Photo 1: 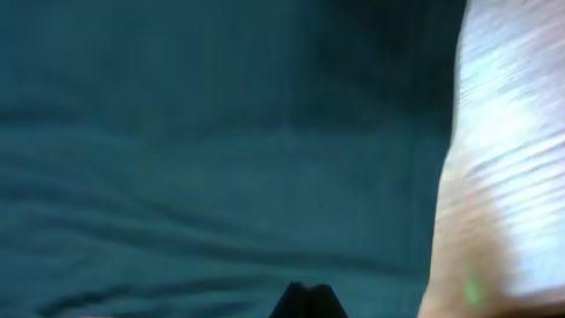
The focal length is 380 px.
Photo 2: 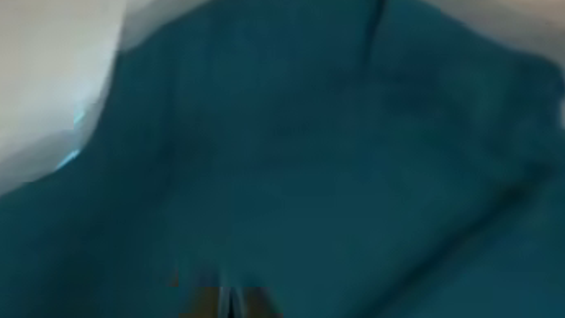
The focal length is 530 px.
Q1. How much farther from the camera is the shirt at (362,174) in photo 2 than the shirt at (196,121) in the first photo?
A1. 13.0 centimeters

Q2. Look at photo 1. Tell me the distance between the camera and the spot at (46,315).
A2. Approximately 44.6 centimeters

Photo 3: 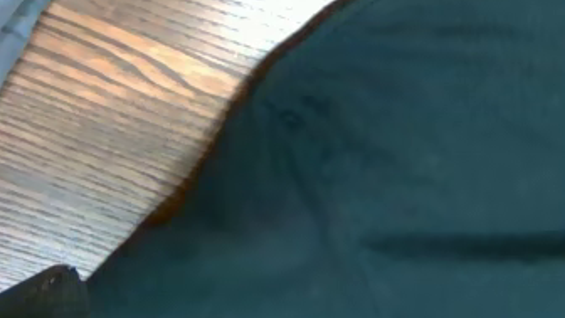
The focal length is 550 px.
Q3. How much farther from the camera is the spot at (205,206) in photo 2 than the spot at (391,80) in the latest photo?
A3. 6.4 centimeters

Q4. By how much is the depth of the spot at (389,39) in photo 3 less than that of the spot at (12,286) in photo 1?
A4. 16.3 centimeters

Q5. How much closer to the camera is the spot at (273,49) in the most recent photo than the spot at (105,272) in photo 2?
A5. 5.1 centimeters

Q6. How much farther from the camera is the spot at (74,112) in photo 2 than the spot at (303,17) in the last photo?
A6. 6.3 centimeters

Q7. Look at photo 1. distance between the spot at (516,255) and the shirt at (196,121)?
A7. Approximately 23.4 centimeters

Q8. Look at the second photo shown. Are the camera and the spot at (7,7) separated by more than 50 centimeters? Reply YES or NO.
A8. NO

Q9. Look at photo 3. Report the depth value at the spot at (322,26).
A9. Approximately 24.1 centimeters

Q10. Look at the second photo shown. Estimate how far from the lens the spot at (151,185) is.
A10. Approximately 30.8 centimeters

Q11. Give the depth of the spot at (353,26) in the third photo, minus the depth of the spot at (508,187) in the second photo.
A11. -12.7 centimeters

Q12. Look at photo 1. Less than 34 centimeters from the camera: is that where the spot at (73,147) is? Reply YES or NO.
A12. YES

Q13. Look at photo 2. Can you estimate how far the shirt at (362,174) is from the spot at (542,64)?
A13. Approximately 16.5 centimeters

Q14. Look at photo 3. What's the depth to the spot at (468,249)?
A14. Approximately 27.7 centimeters

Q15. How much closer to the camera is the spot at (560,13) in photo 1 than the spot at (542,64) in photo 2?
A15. 25.0 centimeters

